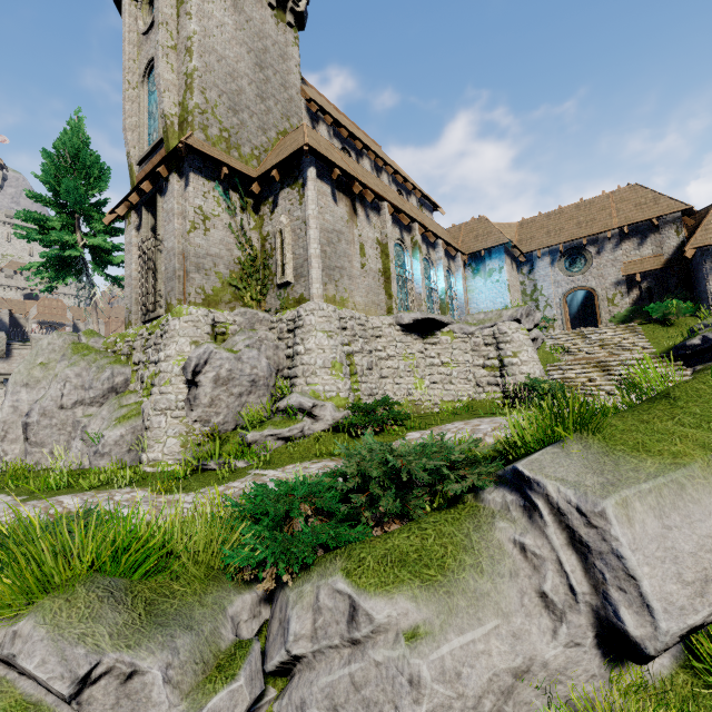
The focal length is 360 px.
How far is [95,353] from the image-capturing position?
1422 centimetres

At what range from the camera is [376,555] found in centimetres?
377

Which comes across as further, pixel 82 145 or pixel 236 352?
pixel 82 145

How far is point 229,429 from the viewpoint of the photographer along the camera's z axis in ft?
35.1

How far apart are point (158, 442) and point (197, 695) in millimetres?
8563

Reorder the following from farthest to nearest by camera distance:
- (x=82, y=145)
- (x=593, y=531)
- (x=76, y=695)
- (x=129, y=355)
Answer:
1. (x=82, y=145)
2. (x=129, y=355)
3. (x=593, y=531)
4. (x=76, y=695)

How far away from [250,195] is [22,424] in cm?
1176

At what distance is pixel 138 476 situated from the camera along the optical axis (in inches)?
339

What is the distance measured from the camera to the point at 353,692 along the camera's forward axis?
10.6 feet

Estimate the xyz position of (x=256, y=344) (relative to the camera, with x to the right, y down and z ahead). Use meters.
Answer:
(-3.29, -0.39, 11.77)

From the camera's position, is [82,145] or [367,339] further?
[82,145]

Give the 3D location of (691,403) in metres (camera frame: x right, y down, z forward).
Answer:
(4.13, 0.58, 4.39)

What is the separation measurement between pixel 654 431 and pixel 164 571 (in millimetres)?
5440

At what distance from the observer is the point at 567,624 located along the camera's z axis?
3.27 m

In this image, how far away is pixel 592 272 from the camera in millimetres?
22781

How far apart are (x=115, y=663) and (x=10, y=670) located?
1102mm

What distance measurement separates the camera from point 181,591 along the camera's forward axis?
3529 millimetres

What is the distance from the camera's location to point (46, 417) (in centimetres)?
1228

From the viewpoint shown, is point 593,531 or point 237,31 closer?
point 593,531

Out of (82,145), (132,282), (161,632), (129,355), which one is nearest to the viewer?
(161,632)

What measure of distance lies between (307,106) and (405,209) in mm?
7346

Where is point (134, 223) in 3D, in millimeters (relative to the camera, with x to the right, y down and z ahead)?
(-9600, -5750, 15398)

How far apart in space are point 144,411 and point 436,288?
16120 mm
